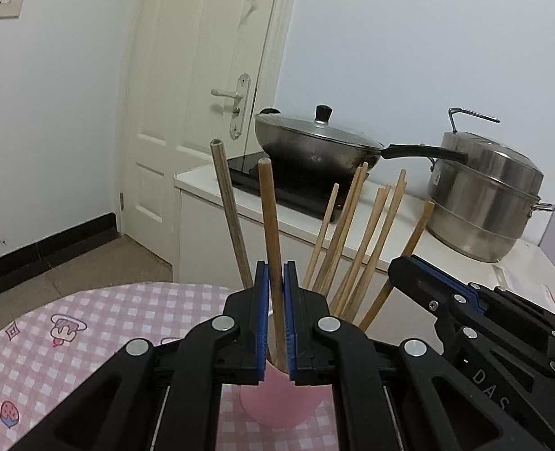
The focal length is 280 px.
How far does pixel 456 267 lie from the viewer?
17.25 inches

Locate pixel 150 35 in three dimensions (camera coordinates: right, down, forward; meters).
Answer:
(-0.636, -0.922, 1.039)

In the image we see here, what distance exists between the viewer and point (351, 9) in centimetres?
67.4

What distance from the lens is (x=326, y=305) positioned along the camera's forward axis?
95 mm

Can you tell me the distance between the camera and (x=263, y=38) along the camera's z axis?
2.730ft

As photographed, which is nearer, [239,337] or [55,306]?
[239,337]

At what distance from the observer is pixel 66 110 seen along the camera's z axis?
1.024 m

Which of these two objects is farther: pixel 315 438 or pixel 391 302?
pixel 391 302

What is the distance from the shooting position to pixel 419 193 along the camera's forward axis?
814 mm

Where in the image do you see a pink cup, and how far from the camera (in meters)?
[278,401], 0.193 meters

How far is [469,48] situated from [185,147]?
1172 millimetres

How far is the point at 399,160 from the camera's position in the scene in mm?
801

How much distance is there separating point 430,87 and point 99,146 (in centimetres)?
160.1

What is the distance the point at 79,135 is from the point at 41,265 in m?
0.748

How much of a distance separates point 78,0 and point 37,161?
842 mm

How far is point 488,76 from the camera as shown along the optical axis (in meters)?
0.566

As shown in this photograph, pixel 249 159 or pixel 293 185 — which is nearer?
pixel 293 185

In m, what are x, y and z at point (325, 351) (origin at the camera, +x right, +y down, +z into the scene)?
(0.014, 0.036, 0.074)

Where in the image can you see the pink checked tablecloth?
[48, 356]
